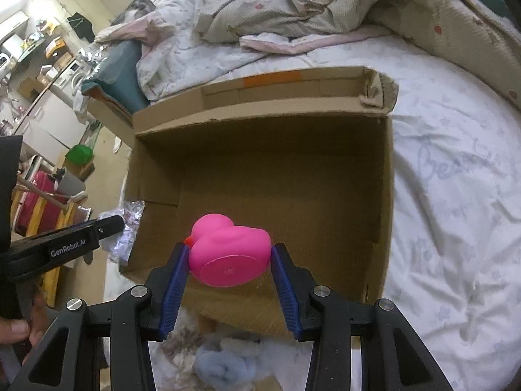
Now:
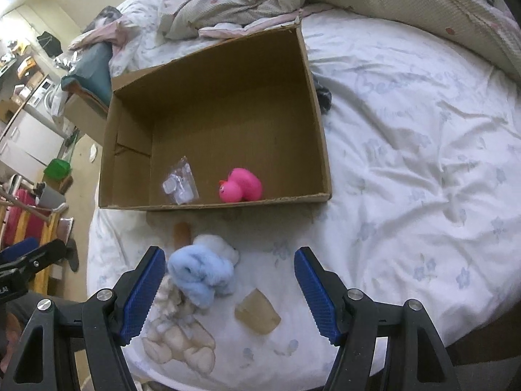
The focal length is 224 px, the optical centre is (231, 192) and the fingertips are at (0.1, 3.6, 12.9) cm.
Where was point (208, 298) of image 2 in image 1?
[228, 389]
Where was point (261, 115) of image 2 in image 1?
[314, 193]
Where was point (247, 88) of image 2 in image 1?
[301, 151]
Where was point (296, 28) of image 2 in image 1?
[386, 117]
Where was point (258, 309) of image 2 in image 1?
out of view
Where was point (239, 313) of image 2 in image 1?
out of view
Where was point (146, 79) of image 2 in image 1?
[176, 131]
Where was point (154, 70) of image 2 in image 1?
[187, 125]
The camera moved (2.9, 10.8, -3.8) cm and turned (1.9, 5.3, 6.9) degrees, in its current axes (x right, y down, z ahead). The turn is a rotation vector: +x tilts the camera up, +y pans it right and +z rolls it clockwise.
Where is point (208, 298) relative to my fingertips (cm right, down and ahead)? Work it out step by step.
In image 1: (228, 389)
Lens distortion: too large to triangulate
Depth ≈ 19.4 cm
Right of the camera ≈ -2.2 cm
Down from the camera ≈ 10.0 cm
From the fingertips = (right, down, depth) - fingertips = (-2.2, 10.0, 19.4) - (0.1, 3.6, 12.9) = (-2.3, 6.4, 6.5) cm
Would closing now pinch that exact spot? no
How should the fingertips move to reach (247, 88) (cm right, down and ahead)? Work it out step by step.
In image 1: (301, 151)
Lens distortion: too large to triangulate
Depth ≈ 30.6 cm
Right of the camera ≈ 2.4 cm
Down from the camera ≈ -15.5 cm
From the fingertips = (right, down, depth) - fingertips = (2.4, -15.5, 30.6) - (0.1, 3.6, 12.9) = (2.3, -19.1, 17.7) cm
Would closing now pinch that exact spot? no
